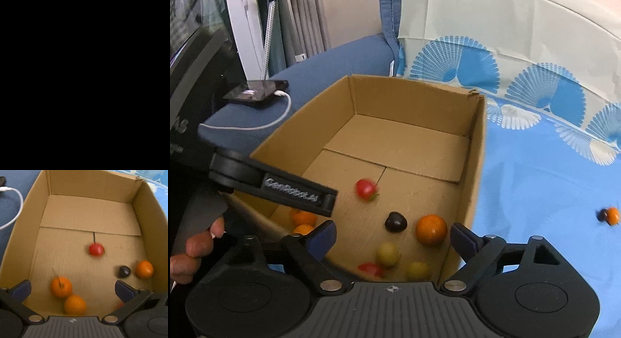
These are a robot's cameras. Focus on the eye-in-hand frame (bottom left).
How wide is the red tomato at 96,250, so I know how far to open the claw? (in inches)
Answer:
1.4 inches
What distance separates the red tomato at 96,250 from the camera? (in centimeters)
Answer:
27.3 centimeters
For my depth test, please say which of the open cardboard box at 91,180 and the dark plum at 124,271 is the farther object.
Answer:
The open cardboard box
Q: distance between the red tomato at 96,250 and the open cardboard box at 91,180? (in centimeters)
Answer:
20.2 centimeters
